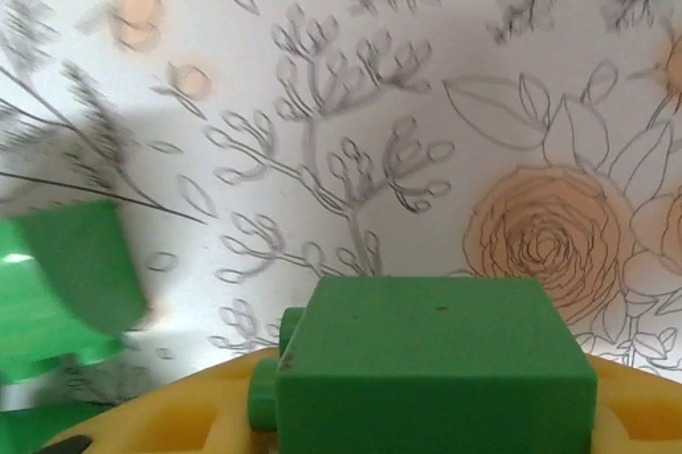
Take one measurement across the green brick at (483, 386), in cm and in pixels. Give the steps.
Actual span ≈ 3.8 cm
Endpoints: (276, 386), (595, 386)
Apparent span = 595 - 276 = 319 px
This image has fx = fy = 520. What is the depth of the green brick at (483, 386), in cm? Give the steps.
Depth = focal length * actual span / apparent span = 520 * 3.8 / 319 = 6.2 cm
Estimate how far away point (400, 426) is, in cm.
6.1
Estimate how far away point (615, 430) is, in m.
0.062
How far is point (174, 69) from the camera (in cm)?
11.5
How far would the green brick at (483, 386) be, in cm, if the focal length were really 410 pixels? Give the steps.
Depth = focal length * actual span / apparent span = 410 * 3.8 / 319 = 4.9 cm
